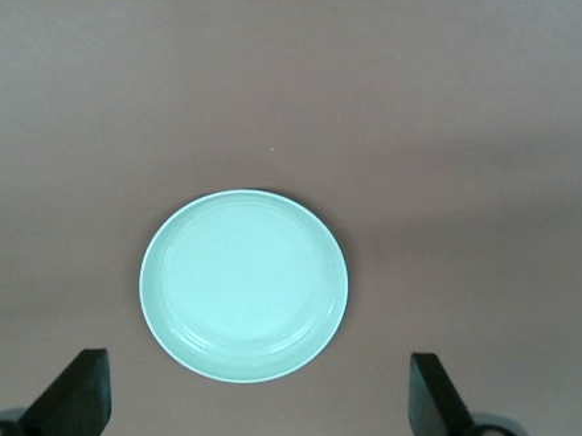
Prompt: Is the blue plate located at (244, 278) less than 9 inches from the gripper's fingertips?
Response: nope

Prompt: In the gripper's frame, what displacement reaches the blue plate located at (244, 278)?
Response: 1.6 inches left, then 3.1 inches down, then 13.2 inches forward

